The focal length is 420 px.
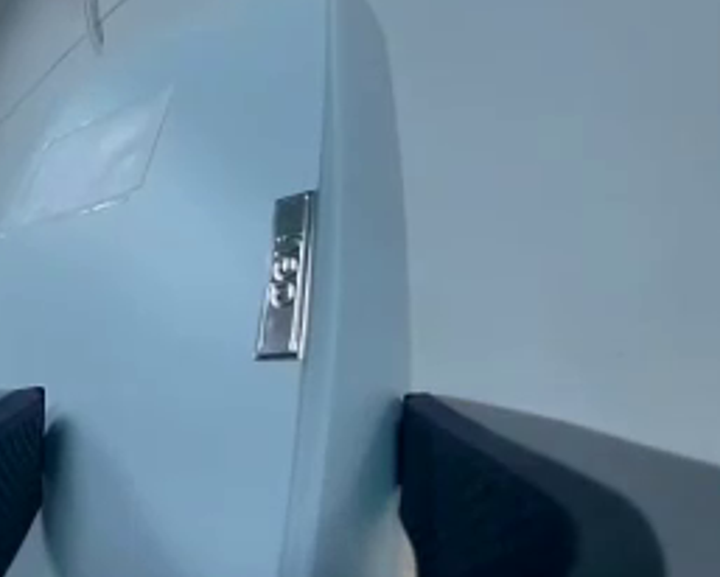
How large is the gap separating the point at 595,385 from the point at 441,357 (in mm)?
250

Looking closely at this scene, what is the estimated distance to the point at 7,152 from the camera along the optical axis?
1.57 m

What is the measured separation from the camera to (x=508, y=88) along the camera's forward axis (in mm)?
654

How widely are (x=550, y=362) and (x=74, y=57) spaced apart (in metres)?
1.72

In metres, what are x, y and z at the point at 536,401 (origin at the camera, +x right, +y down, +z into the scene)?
(0.288, 0.186, 0.724)

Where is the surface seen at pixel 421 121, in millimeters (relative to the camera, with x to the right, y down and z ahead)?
(117, -283, 725)

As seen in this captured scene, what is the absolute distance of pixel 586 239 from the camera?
654 millimetres

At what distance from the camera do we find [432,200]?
74.3cm

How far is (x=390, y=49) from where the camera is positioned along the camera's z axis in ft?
2.35

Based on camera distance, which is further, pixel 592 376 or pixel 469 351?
pixel 469 351

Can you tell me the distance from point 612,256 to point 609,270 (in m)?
0.02

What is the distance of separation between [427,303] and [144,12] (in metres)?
1.14

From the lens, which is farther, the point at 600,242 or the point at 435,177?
the point at 435,177

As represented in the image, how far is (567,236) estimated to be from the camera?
0.67 metres

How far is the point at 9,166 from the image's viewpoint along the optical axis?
1567 millimetres

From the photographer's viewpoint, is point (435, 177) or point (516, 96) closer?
point (516, 96)

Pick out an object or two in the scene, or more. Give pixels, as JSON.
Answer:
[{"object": "folder", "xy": [194, 413]}]

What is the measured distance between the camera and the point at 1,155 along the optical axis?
1620 mm
